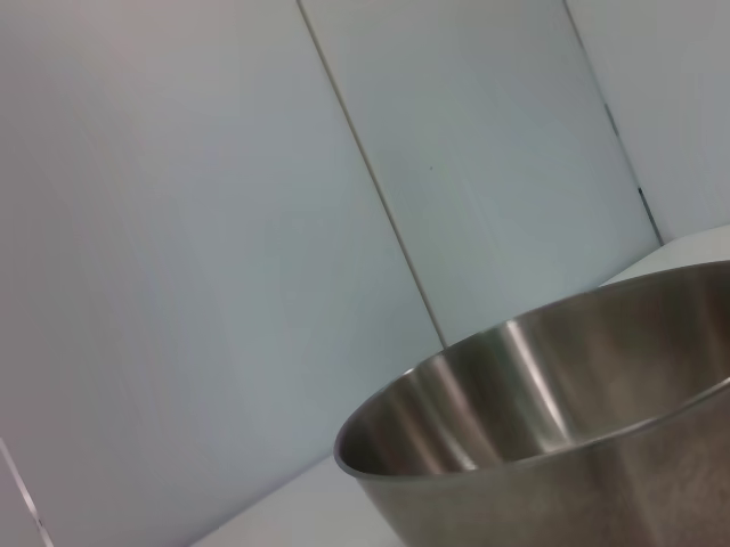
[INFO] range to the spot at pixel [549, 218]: 0.835 m.
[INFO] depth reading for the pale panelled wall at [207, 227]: 0.603 m.
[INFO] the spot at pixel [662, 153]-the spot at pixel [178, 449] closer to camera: The spot at pixel [178, 449].
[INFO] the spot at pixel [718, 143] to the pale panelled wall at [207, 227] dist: 0.628 m.
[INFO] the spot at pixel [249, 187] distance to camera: 0.627 m.
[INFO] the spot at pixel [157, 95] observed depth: 0.590 m.
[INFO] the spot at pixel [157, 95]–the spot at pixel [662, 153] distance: 0.640 m.
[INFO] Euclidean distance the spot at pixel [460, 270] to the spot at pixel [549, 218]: 0.157 m.
